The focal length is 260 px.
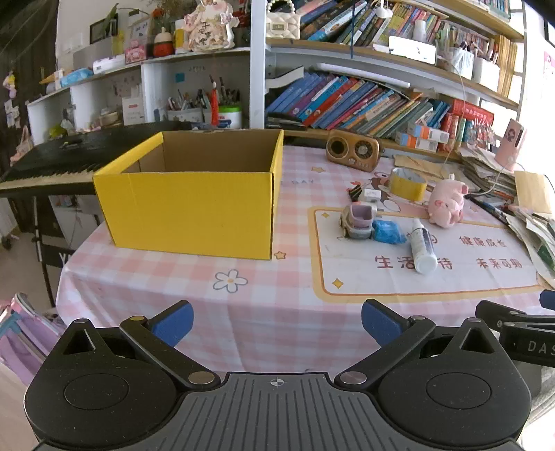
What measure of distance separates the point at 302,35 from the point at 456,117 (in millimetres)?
603

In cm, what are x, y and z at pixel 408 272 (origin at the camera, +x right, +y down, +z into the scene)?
(17.4, 4.5, 31.7)

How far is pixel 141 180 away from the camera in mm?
266

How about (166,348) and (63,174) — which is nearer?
(166,348)

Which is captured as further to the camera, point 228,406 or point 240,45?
point 240,45

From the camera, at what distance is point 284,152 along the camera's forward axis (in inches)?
26.65

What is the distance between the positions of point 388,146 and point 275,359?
0.708m

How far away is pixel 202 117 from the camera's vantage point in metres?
0.857

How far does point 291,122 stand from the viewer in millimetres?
749

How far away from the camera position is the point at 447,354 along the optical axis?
0.201ft

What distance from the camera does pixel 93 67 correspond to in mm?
628

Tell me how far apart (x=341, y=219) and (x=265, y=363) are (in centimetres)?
24.0

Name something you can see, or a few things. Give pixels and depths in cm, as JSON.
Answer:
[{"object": "pink plush pig", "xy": [447, 204], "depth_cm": 39.0}, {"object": "pink checked tablecloth", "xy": [277, 319], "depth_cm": 27.8}, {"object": "white bottle", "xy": [422, 248], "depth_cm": 31.1}, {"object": "open yellow cardboard box", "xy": [188, 208], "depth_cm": 28.6}, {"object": "blue crumpled packet", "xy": [387, 232], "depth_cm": 36.1}, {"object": "brown retro radio", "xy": [354, 149], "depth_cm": 58.5}]

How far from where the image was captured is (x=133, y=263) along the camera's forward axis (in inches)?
12.17

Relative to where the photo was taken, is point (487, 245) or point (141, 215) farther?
point (487, 245)

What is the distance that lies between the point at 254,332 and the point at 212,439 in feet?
0.862

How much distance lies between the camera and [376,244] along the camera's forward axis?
365 millimetres

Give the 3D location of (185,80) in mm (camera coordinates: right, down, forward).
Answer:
(-386, -657, 876)
